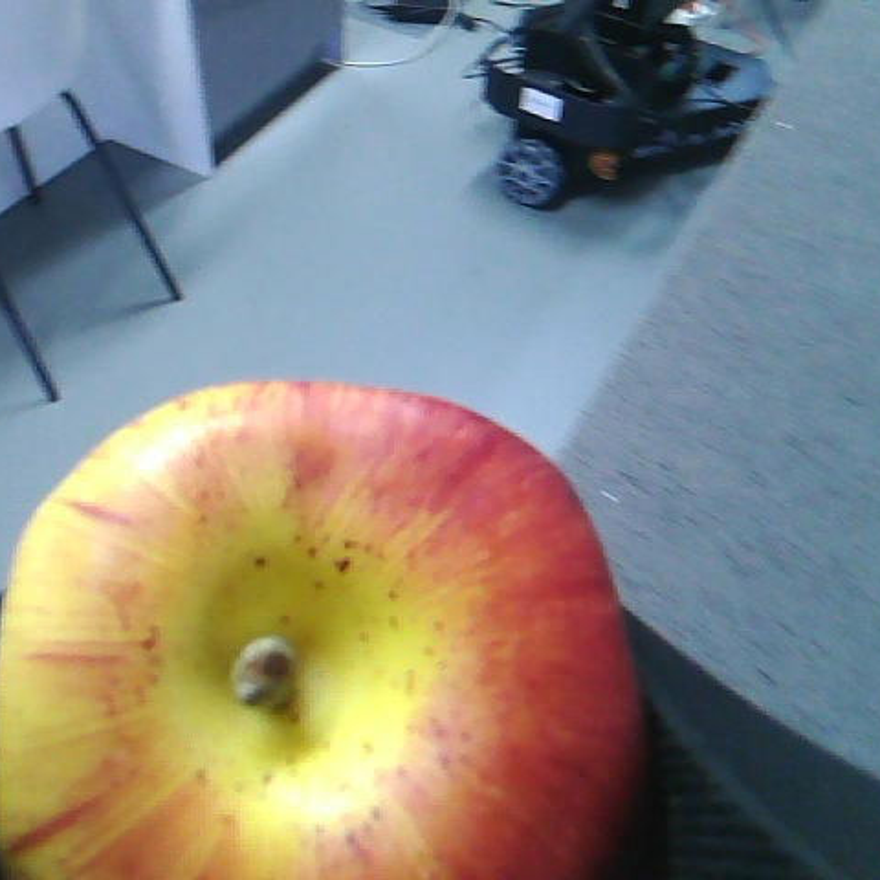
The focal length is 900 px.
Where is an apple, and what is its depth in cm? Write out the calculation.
Pixel: (312, 642)
Edge pixels: (0, 630), (624, 630)
Apparent size = 624 − 0 = 624 px
True size ≈ 5.8 cm
Depth = focal length × true size / apparent size = 900 × 5.8 / 624 = 8.4 cm
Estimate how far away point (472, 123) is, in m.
2.303
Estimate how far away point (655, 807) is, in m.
0.081
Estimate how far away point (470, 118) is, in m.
2.315
